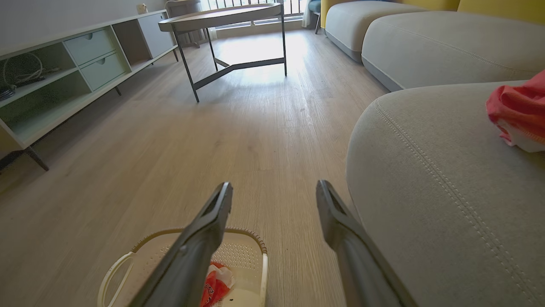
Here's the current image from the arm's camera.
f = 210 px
Question: Give me the range from the camera to the seat at (425, 170). Roughly is fine.
Answer: 0.27 m

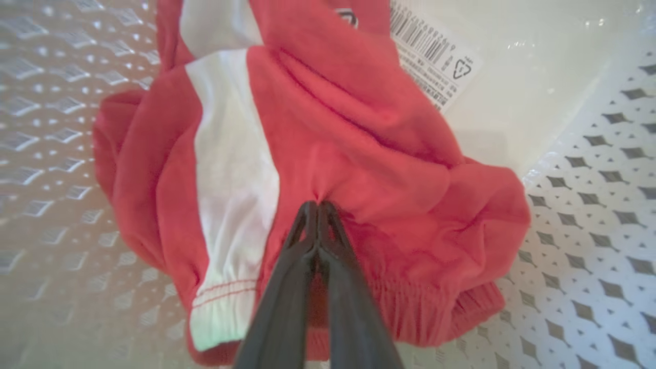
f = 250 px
Question: Give me the range from the camera to the clothing at (369, 153). Roughly is fine.
Answer: 0.10 m

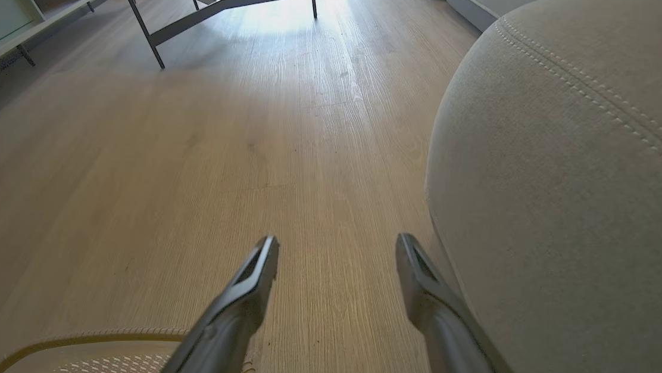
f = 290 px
Question: Give me the range from the camera to the grey seat at (578, 179). Roughly is fine.
Answer: 0.16 m

